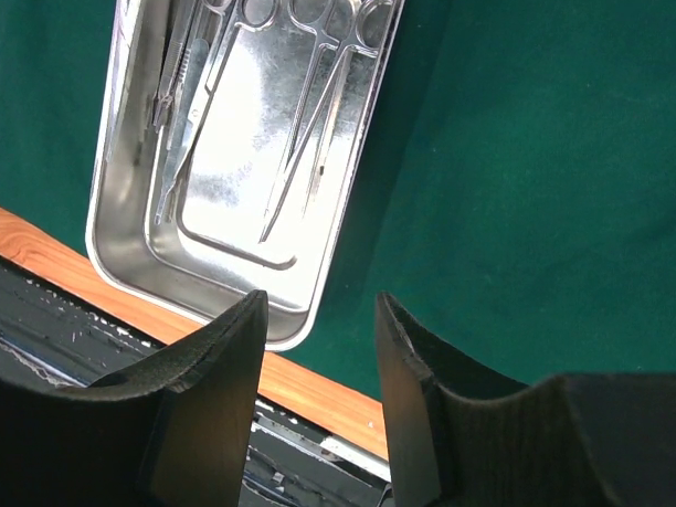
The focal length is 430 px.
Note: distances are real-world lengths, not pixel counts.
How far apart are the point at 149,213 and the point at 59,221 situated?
0.084m

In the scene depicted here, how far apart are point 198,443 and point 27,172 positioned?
346 mm

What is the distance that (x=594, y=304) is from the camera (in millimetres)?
232

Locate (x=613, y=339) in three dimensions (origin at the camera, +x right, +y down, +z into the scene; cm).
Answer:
(15.0, 4.7, 23.2)

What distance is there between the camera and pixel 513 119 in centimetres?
22.7

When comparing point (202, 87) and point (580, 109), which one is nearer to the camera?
point (580, 109)

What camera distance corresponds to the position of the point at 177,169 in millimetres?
293

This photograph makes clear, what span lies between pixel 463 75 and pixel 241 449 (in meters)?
0.211

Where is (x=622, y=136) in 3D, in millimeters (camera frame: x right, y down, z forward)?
(144, -59, 214)

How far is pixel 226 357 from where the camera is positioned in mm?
97

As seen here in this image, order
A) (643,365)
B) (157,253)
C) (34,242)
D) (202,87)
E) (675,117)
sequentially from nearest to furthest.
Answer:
(675,117) < (643,365) < (202,87) < (157,253) < (34,242)

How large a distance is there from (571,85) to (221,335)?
0.214 meters

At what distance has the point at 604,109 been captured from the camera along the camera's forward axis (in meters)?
0.214

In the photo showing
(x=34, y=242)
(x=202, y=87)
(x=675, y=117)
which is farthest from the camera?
(x=34, y=242)

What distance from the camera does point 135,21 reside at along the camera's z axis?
0.248 m

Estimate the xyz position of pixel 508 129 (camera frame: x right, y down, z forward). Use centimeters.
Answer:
(9.2, -6.7, 22.9)

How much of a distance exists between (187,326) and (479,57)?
26.3 centimetres

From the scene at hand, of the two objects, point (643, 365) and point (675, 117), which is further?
point (643, 365)

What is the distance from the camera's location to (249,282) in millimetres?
292

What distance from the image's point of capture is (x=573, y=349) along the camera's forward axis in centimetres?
24.0

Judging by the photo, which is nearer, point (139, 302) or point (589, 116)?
point (589, 116)

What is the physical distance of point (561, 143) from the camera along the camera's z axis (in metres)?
0.223

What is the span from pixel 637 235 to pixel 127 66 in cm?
30.2
